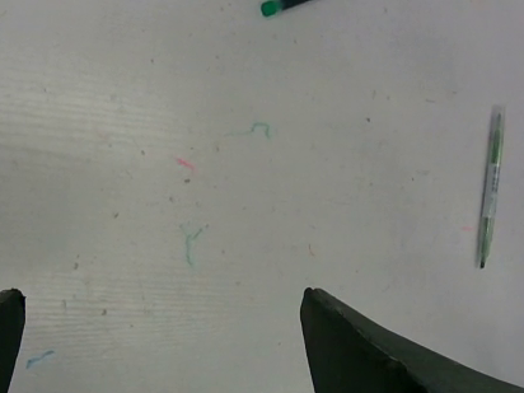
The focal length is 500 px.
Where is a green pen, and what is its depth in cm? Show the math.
Location: (497, 118)
Edges: (482, 267), (500, 106)
Span in the image = √((500 - 482)² + (267 - 106)²) = 162 px
Real span ≈ 14.7 cm
Depth = focal length · real span / span in the image = 500 · 14.7 / 162 = 45.4 cm
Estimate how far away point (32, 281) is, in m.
0.267
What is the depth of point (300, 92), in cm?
34.2
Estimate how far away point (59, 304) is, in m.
0.274
